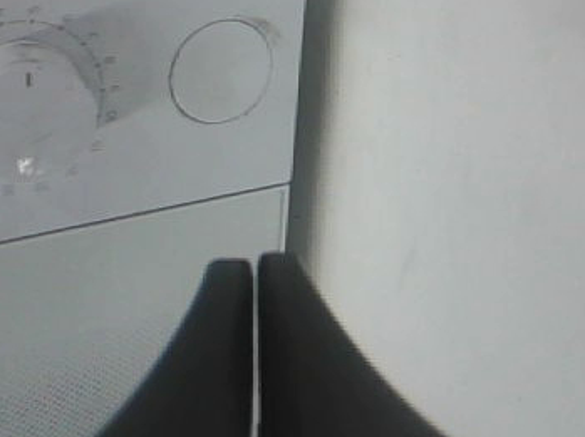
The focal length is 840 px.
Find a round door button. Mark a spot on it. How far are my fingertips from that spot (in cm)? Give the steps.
Where the fingertips would meet: pixel (241, 314), depth ≈ 12.0 cm
Round door button: pixel (220, 71), depth ≈ 26.4 cm
Ahead = object depth - fingertip depth = 26.4 - 12.0 = 14.4 cm
Right of the fingertips ≈ -0.6 cm
Down from the fingertips ≈ -4.0 cm
Total distance = √(ahead² + right² + down²) = √(14.4² + (-0.6)² + (-4.0)²) = 15.0 cm
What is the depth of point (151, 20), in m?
0.249
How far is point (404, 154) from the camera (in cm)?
25.4
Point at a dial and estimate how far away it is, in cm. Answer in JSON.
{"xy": [25, 113], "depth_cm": 22.7}
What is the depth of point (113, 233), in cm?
27.4
